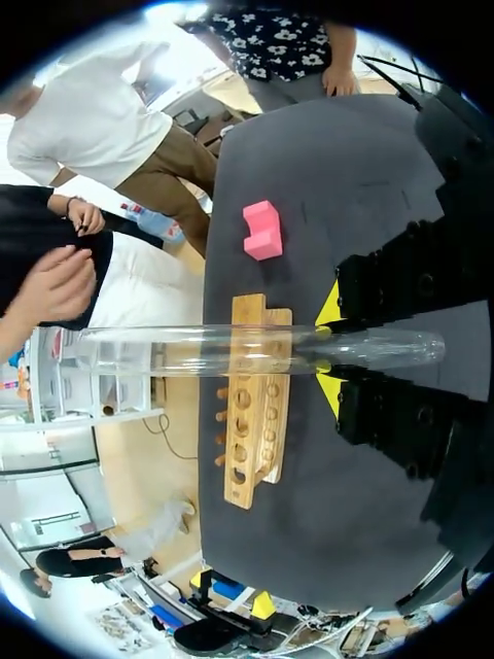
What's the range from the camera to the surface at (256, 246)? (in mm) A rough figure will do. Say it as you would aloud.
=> Two hundred seventy-one millimetres.
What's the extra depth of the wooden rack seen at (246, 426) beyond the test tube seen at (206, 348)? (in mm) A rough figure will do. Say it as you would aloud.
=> One hundred twenty millimetres.
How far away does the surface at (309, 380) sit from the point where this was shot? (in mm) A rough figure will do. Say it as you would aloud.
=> Two hundred fifty-nine millimetres.
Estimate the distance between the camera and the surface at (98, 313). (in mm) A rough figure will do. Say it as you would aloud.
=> Five hundred thirteen millimetres.
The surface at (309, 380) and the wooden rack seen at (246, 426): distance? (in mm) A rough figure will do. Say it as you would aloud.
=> One hundred millimetres.
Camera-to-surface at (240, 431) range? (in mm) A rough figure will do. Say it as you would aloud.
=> Two hundred fifteen millimetres.
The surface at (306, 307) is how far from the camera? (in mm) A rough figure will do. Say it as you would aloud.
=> Two hundred sixty-eight millimetres.
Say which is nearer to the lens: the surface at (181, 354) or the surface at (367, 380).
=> The surface at (367, 380).
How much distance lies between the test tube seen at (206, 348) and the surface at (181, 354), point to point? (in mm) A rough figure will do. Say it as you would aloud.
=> Eleven millimetres.
